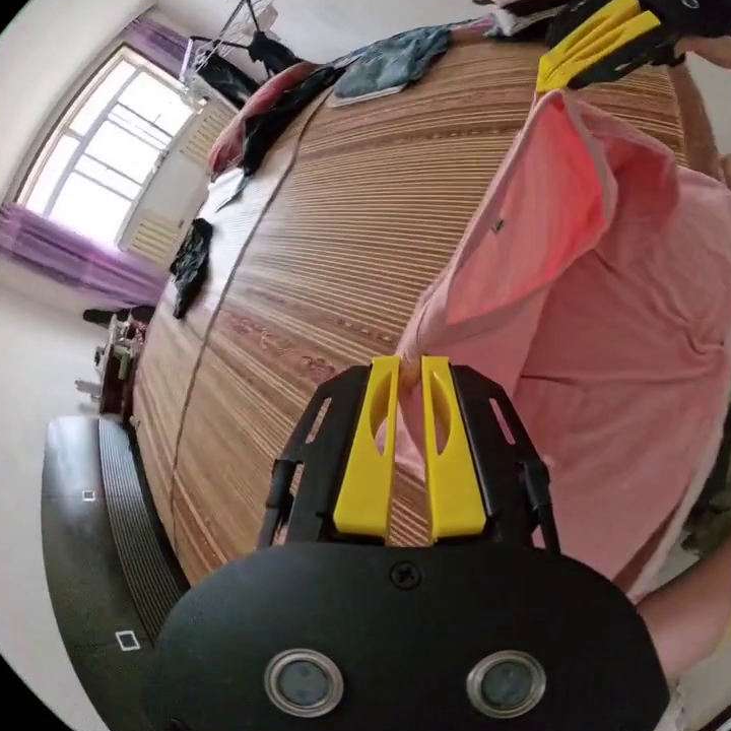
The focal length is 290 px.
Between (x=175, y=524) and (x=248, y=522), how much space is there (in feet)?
2.146

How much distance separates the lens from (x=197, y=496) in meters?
0.860

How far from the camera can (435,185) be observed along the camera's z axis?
1.645ft

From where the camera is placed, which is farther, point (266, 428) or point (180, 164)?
point (180, 164)

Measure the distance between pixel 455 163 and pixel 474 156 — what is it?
4.3 cm

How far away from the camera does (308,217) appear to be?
2.421 ft

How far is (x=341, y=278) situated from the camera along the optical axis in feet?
1.983

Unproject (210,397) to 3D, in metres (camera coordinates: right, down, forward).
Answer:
(-0.512, 0.105, 0.878)

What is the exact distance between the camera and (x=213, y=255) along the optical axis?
1.135m

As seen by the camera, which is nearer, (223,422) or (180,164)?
(223,422)

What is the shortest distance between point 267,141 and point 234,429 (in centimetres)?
119.8

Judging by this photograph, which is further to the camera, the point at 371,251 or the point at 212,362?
the point at 212,362

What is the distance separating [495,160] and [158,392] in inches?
64.43

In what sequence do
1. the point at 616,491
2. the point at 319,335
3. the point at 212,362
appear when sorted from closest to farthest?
the point at 616,491 → the point at 319,335 → the point at 212,362

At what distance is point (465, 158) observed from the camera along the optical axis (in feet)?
1.542

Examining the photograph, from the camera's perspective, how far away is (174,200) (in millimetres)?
3294

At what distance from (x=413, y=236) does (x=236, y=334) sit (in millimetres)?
608

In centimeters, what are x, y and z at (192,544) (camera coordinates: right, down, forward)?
(-67.6, 66.7, 86.4)

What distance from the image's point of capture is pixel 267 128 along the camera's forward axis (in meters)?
0.977

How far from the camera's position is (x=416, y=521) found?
0.417 meters

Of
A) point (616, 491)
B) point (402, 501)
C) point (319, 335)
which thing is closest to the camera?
point (616, 491)

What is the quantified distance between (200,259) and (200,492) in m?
0.984

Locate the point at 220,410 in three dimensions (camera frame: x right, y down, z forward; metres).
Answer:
(-0.445, 0.137, 0.822)
